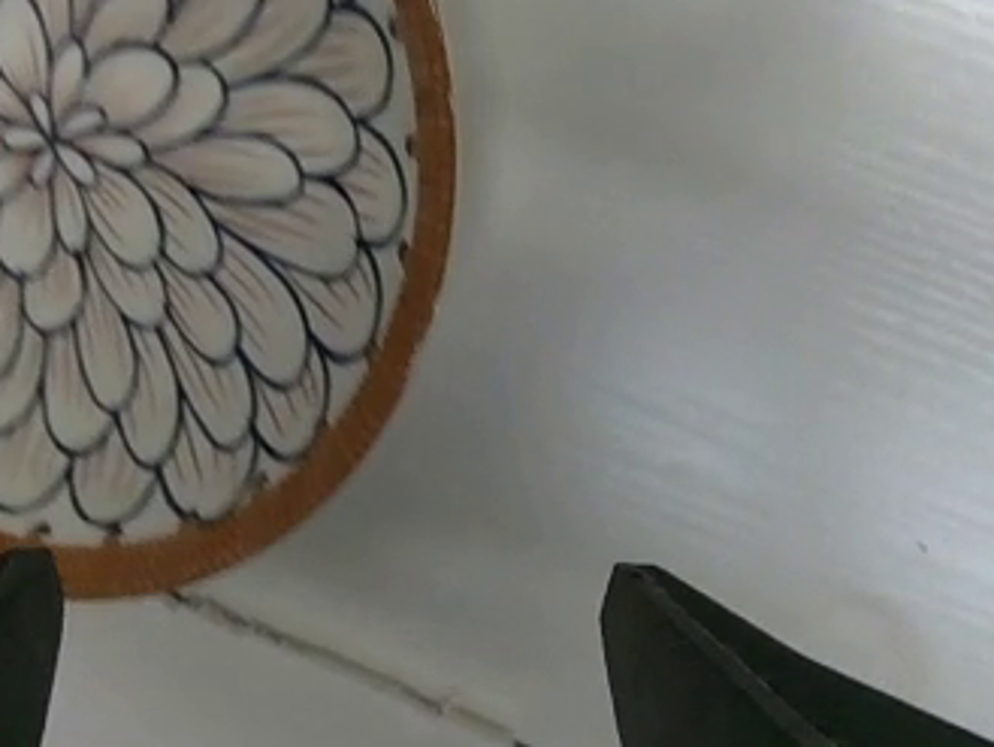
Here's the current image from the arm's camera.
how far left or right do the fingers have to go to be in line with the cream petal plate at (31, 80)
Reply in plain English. The off-center distance of the cream petal plate from the gripper centerline is 6.9 cm left.
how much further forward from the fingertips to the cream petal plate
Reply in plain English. Measured along the approach axis, the fingertips are short of the cream petal plate by 15.9 cm.
